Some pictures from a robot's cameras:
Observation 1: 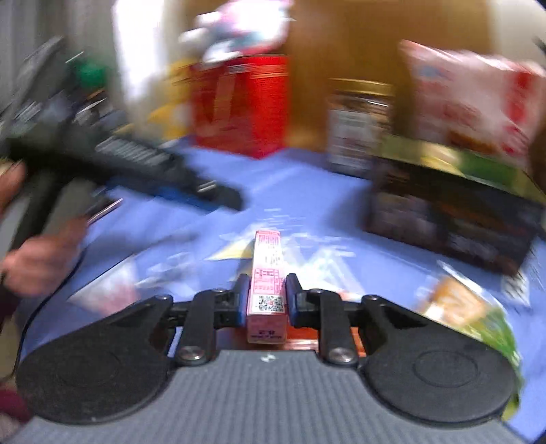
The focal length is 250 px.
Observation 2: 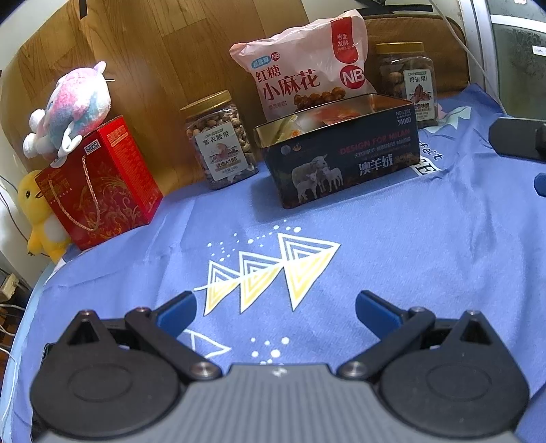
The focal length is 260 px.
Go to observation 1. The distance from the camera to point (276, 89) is 43.3 cm.
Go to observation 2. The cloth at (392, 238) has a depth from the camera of 22.0 cm.
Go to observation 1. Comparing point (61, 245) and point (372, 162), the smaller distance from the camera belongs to point (61, 245).
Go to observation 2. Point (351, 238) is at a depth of 23.7 cm.
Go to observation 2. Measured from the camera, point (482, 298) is 14.5 cm away.
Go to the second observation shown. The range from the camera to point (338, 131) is 26.1 cm.
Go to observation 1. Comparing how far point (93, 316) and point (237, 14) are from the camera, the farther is point (237, 14).
